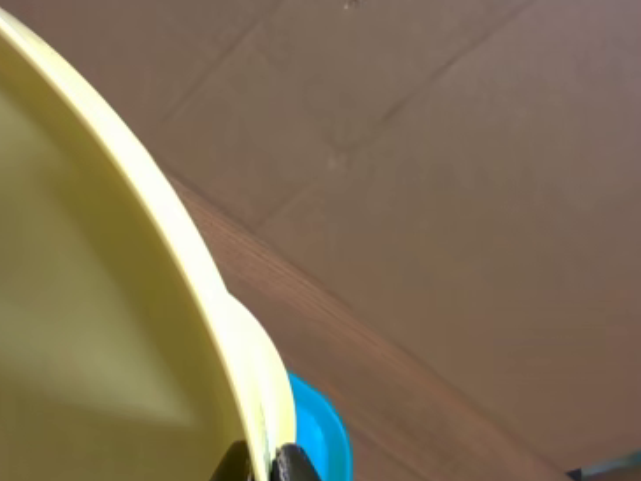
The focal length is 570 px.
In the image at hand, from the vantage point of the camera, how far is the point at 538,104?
53.7 cm

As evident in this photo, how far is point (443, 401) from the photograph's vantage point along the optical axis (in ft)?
2.410

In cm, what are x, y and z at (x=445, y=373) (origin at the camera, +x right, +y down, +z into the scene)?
(16.3, 17.6, 76.5)

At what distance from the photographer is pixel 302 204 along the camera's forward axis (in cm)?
59.8

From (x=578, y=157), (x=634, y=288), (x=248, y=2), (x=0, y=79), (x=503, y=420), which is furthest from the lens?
(x=503, y=420)

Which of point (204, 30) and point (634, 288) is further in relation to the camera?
point (634, 288)

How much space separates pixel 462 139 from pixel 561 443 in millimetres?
549

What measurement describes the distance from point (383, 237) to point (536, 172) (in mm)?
161

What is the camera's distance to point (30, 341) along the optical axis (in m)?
0.114

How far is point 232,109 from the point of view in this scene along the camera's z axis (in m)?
0.532

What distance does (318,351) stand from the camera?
584 mm

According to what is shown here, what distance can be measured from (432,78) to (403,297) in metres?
0.265

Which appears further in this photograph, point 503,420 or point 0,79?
point 503,420

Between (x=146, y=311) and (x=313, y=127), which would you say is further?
(x=313, y=127)

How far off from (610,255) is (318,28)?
15.70 inches

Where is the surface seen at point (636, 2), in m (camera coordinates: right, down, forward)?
(0.248, -0.188, 0.484)

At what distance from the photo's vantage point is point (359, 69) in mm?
513

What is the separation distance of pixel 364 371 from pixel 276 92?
0.312 m

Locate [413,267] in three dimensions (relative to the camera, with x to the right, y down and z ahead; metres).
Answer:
(0.102, 0.031, 0.652)

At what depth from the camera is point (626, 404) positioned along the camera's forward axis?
807 mm

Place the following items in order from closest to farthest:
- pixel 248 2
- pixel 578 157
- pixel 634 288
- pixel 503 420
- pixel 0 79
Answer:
1. pixel 0 79
2. pixel 248 2
3. pixel 578 157
4. pixel 634 288
5. pixel 503 420

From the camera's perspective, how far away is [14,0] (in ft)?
1.528

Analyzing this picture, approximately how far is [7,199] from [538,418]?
850 mm
